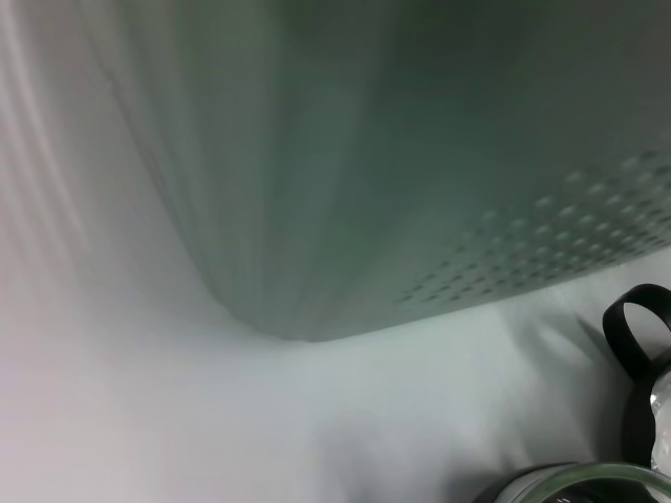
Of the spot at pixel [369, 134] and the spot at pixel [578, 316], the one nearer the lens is the spot at pixel [369, 134].
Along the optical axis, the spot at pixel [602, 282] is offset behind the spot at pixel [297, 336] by 0.034 m.
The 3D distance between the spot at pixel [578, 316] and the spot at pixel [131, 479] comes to 0.161 m.
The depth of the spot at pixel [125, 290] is 0.212 m.
